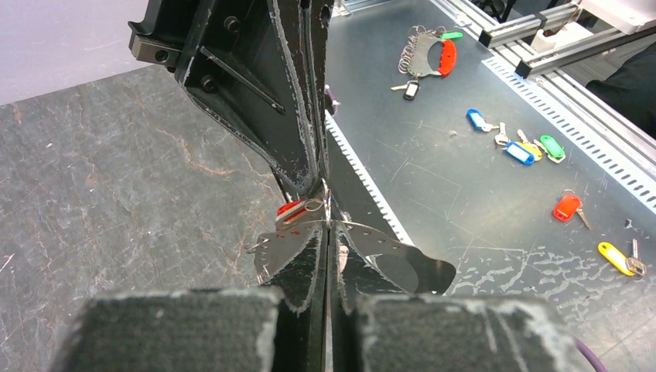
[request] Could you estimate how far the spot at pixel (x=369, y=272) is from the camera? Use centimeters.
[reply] 9.2 cm.
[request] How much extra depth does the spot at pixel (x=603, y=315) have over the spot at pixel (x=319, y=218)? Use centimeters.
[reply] 24.6 cm.
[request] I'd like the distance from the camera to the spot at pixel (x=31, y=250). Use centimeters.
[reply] 45.5 cm.
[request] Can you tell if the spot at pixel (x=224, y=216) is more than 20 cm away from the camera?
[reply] Yes.
